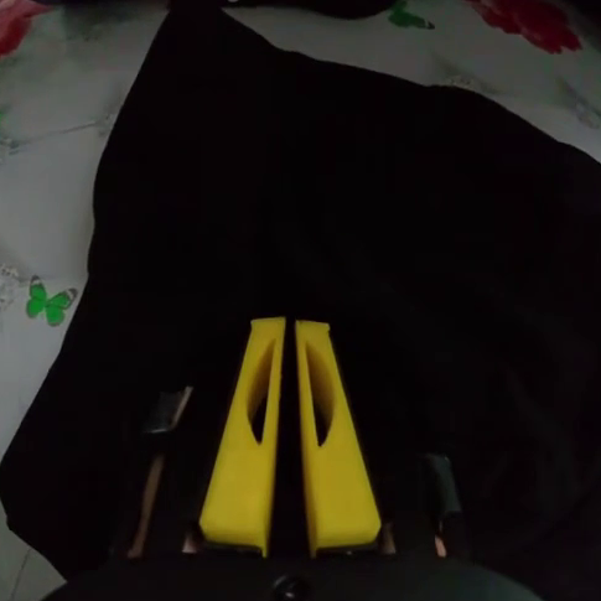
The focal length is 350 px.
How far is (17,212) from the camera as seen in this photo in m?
0.209

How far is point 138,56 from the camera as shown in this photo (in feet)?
0.756

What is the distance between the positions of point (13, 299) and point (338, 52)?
29.7cm

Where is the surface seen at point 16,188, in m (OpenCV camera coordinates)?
(-0.221, -0.091, 0.212)

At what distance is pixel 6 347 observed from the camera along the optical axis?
0.190 m

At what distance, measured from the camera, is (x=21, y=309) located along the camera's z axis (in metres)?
0.195

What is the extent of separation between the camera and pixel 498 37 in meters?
0.236

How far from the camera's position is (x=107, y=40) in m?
0.235

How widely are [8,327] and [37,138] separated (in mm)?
154

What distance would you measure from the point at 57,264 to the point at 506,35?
0.418m

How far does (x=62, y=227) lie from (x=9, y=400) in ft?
0.414

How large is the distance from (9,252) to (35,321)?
6.2 centimetres

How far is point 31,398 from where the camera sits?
18.5 cm

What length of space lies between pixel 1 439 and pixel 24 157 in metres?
0.216

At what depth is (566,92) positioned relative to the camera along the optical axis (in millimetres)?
228

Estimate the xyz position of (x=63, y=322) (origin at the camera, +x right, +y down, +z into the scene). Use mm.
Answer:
(-153, 12, 195)

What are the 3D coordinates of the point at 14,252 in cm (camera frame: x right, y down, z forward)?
(-20.8, -3.8, 20.3)

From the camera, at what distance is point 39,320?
19.5 centimetres
